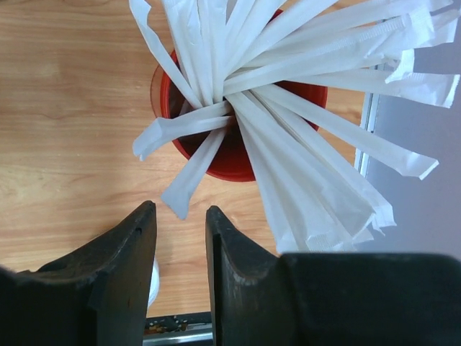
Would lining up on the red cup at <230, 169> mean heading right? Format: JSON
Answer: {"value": true}
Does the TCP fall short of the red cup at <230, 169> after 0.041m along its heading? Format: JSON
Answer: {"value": true}
